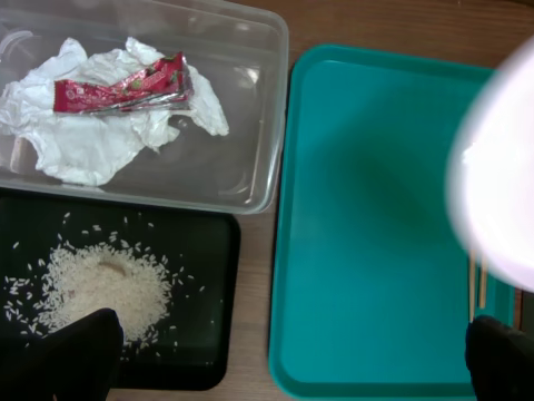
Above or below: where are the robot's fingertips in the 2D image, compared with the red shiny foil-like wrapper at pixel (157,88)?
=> Below.
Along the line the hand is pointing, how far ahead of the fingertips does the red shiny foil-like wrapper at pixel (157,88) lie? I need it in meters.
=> ~0.304 meters.
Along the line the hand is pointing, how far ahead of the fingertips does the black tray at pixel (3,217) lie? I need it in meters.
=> ~0.259 meters.
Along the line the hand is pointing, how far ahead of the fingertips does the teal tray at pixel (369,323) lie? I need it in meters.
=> ~0.257 meters.
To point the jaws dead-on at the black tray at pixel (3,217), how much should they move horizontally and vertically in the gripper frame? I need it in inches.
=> 12.2 inches left, 4.3 inches down.
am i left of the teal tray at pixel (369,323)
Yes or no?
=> Yes.
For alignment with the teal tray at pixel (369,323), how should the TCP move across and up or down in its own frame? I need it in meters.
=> 0.088 meters right, 0.252 meters down.
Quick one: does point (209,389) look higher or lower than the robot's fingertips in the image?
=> Lower.
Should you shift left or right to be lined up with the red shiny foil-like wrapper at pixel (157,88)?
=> Left.
